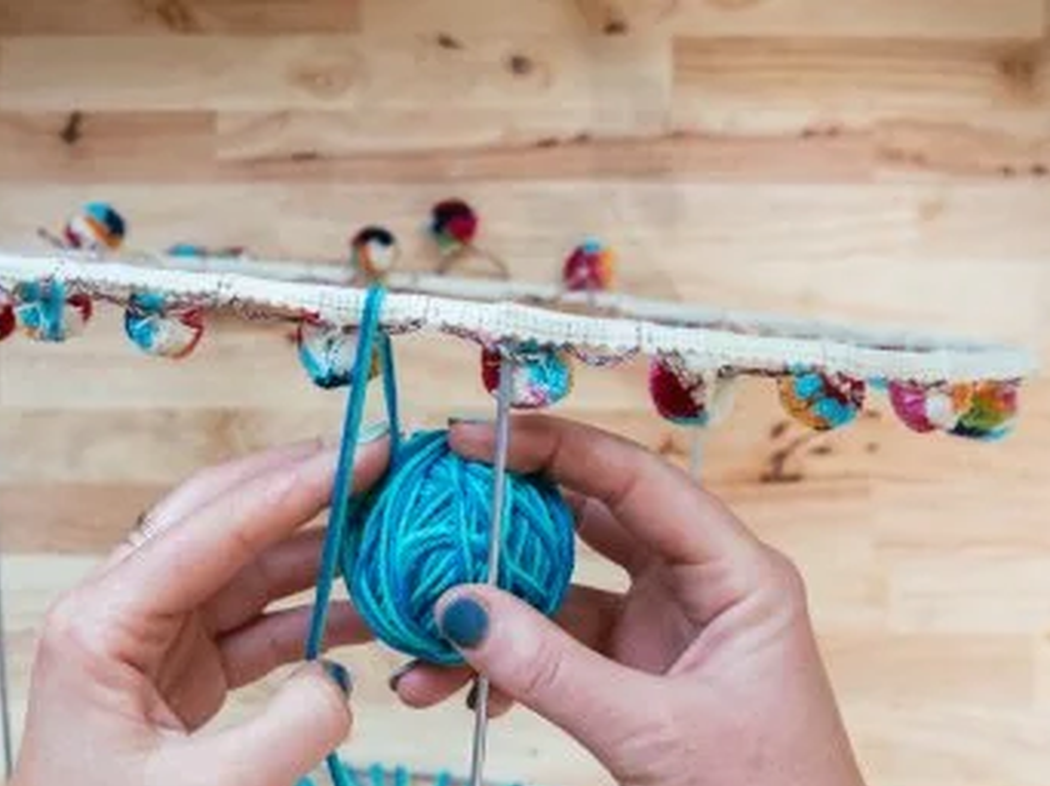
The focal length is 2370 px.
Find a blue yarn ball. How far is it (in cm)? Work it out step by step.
Pixel: (449, 544)
Edges: (345, 572), (569, 511)
Size in the image = sqrt((569 - 345)^2 + (572 - 511)^2) = 232 px
Real size ≈ 6.5 cm
Distance = focal length * real size / size in the image = 2370 * 6.5 / 232 = 66.4 cm
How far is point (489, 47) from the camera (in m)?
0.976
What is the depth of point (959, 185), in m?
0.976
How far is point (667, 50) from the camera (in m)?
0.975
